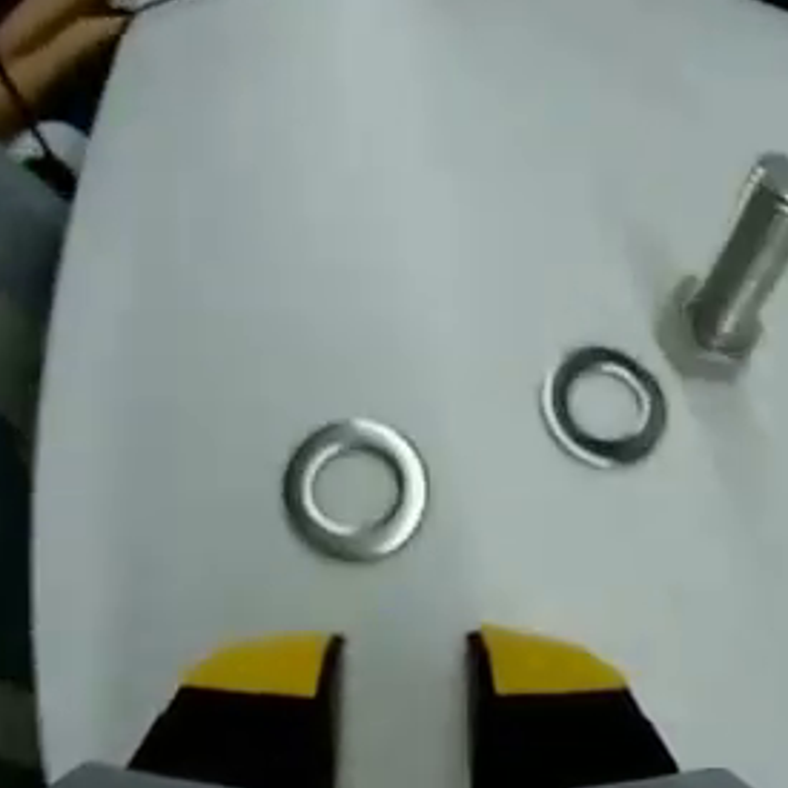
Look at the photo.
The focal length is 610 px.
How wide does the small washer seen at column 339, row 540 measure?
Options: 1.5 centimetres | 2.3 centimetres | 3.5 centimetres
3.5 centimetres
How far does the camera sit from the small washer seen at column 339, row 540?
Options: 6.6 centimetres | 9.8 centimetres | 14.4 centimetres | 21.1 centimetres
14.4 centimetres
